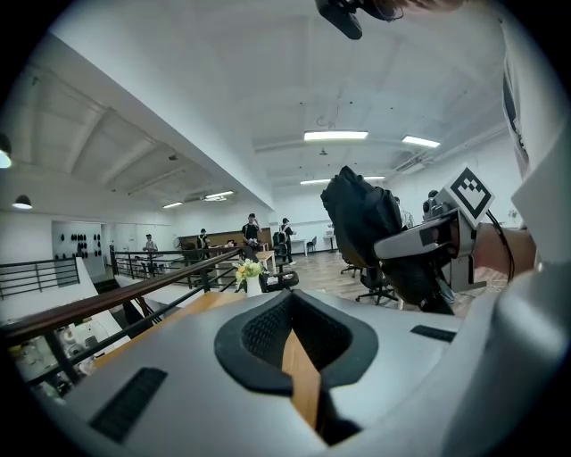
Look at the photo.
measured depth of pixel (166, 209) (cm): 551.0
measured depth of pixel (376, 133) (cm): 284.4
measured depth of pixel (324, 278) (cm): 314.8
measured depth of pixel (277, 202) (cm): 606.2
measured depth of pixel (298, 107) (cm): 216.7
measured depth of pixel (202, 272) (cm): 121.0
